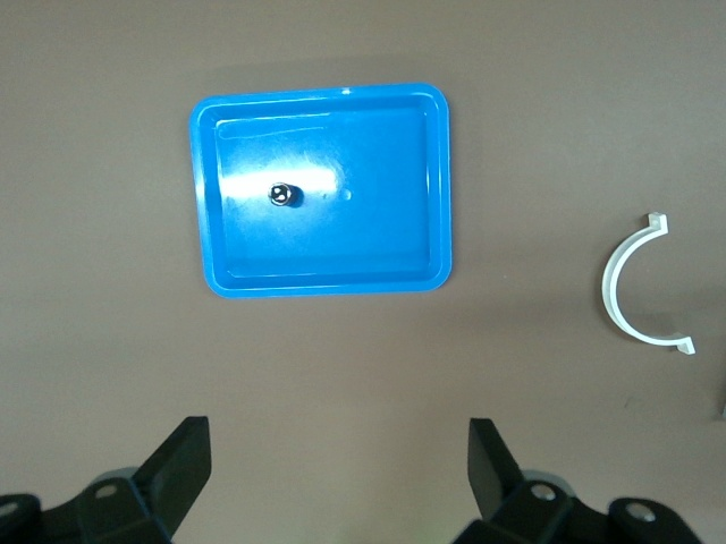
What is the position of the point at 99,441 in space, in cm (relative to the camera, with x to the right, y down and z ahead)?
(-41.4, 25.5, 67.4)

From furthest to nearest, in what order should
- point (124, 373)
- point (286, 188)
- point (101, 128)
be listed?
point (124, 373) > point (101, 128) > point (286, 188)

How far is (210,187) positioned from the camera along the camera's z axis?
58.7cm

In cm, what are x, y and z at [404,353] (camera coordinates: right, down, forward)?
(5.4, 10.9, 63.0)

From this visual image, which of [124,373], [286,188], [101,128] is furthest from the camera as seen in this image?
[124,373]

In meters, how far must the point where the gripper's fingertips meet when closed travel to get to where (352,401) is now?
0.496

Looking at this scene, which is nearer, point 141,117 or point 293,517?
point 141,117

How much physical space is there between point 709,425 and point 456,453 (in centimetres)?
36.4

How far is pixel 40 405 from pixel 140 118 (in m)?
0.461

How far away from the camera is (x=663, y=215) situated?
0.558 metres

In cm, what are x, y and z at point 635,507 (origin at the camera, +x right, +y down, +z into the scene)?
(6.0, 5.1, 9.6)

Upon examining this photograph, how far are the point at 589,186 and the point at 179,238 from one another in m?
0.564

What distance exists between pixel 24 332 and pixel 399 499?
0.617 meters

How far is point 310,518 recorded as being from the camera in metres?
0.681

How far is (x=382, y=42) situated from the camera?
1.849ft

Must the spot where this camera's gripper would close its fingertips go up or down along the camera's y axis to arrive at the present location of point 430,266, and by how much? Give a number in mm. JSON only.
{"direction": "up", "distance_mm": 76}

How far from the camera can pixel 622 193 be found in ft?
1.905

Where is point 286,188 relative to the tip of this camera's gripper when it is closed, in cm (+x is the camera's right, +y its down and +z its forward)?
(-9.1, -17.4, 39.3)

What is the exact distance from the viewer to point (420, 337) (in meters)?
0.625

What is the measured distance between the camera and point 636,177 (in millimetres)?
576

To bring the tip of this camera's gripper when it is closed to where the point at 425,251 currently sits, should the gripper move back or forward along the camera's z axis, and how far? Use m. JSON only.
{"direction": "forward", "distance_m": 0.440}

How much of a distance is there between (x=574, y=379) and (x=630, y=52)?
0.439 m

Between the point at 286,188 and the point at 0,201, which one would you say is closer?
the point at 286,188

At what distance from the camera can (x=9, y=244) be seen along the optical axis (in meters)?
0.628

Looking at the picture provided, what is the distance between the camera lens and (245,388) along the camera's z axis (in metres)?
0.649

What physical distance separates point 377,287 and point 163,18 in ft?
1.477
